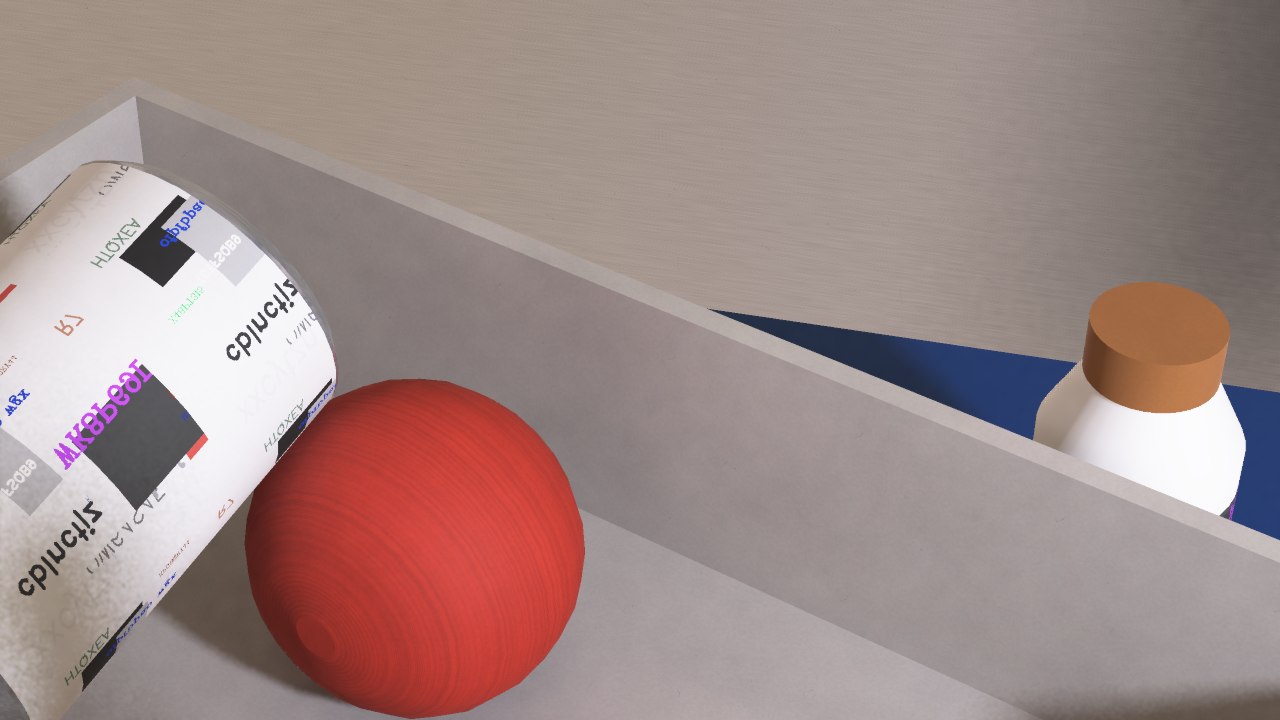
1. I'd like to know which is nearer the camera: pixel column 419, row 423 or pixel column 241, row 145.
pixel column 419, row 423
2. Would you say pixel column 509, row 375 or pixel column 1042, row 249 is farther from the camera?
pixel column 1042, row 249
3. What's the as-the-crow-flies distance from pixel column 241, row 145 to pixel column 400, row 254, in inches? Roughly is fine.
2 inches
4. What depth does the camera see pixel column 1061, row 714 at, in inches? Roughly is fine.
23 inches
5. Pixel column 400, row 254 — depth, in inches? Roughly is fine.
25 inches
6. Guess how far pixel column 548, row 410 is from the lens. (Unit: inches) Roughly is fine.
25 inches
